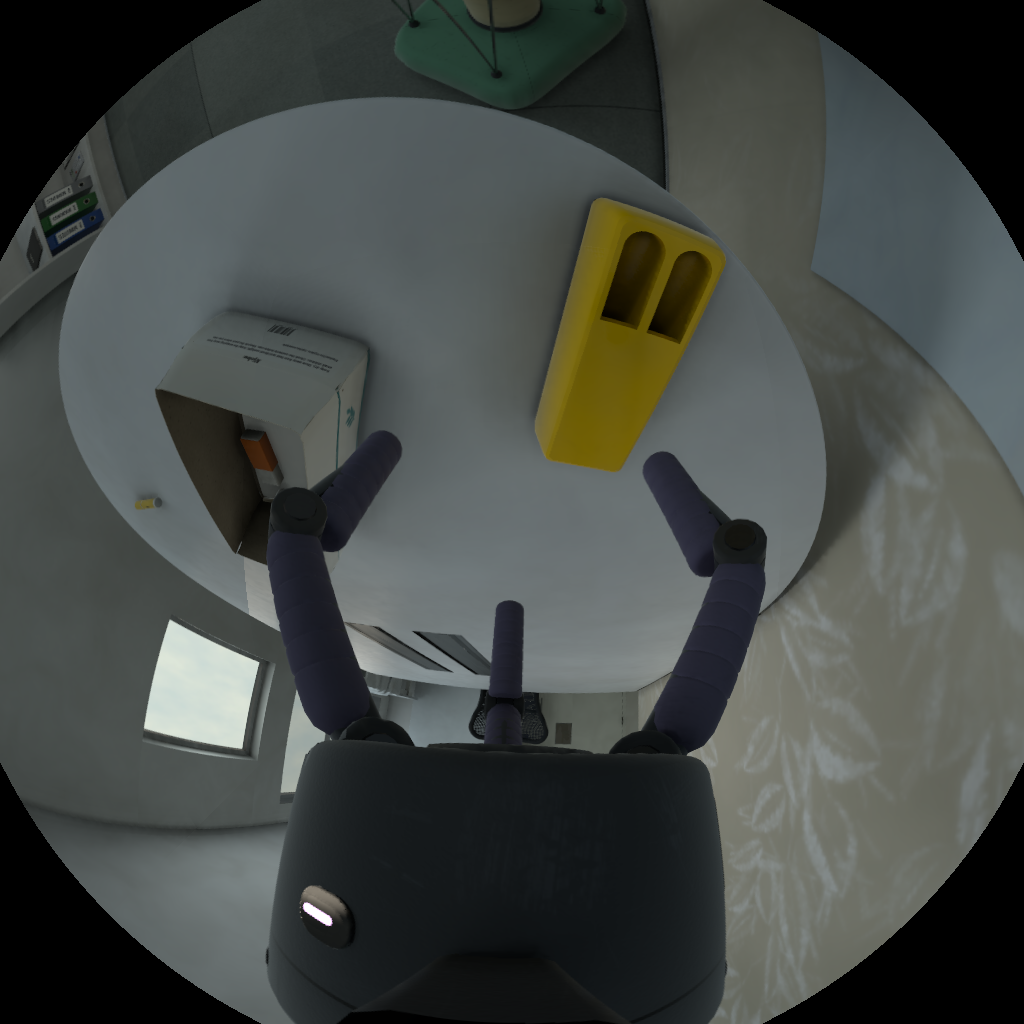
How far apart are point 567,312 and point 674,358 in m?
0.05

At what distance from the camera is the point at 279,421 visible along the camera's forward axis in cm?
12.8

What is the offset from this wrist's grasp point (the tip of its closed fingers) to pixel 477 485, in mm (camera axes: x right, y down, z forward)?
(-30, -24, 143)

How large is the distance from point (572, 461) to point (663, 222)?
13.1cm

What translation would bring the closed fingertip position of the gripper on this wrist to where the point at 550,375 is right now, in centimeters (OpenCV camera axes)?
(1.8, -7.4, 3.9)

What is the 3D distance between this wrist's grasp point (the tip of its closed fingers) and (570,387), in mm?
68

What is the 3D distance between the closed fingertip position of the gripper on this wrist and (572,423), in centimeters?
6.6

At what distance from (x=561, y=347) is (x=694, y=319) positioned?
0.210 ft

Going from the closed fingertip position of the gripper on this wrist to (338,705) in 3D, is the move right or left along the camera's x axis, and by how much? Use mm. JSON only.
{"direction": "left", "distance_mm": 32}

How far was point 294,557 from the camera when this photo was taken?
6.0cm

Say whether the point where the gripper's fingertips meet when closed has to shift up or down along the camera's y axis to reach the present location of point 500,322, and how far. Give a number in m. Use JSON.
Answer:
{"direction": "up", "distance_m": 0.102}

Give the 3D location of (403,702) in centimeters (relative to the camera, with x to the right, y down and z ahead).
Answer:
(-131.9, 231.6, 359.2)

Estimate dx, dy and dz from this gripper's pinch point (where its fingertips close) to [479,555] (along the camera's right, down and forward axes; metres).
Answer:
(-0.038, 0.044, 0.241)

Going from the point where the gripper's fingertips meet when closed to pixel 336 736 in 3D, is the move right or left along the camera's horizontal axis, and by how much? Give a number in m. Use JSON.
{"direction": "left", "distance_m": 0.033}

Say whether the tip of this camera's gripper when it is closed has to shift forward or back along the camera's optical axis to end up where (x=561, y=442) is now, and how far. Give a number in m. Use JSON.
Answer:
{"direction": "forward", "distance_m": 0.047}

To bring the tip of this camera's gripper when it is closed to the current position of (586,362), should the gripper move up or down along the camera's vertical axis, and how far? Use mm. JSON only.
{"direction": "up", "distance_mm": 68}

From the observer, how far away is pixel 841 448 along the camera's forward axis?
0.988 feet

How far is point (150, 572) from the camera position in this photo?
3.594 feet

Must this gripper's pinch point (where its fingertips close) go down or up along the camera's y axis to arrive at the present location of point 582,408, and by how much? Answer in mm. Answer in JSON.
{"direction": "up", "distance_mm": 53}

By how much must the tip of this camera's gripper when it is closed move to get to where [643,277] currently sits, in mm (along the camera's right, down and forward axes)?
(52, -99, -19)
